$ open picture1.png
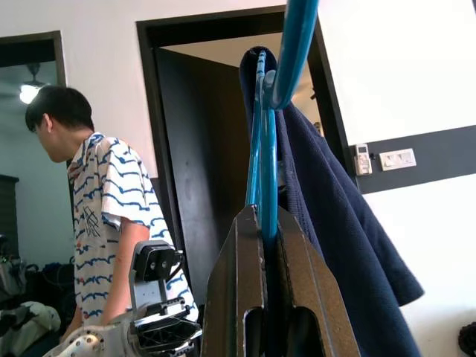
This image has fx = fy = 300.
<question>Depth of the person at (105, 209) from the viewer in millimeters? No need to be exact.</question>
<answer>approx. 798 mm</answer>
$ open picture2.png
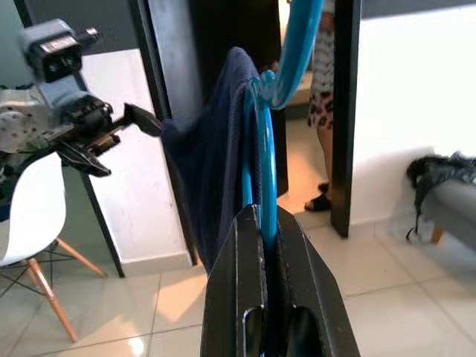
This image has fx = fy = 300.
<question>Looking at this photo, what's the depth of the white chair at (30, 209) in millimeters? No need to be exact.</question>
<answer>approx. 968 mm</answer>
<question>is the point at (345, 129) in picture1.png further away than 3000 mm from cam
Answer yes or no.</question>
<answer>no</answer>
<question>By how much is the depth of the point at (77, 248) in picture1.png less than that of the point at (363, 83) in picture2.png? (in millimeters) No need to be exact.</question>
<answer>282 mm</answer>
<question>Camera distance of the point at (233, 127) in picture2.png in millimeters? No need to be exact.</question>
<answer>approx. 127 mm</answer>
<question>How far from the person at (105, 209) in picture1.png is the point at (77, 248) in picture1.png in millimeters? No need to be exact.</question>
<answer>approx. 213 mm</answer>
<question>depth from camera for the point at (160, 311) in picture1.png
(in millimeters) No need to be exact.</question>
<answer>approx. 303 mm</answer>
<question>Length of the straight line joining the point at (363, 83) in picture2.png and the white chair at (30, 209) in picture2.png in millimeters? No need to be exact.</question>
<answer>approx. 1277 mm</answer>
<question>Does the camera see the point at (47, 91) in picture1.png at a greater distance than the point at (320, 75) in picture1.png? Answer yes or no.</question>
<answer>no</answer>
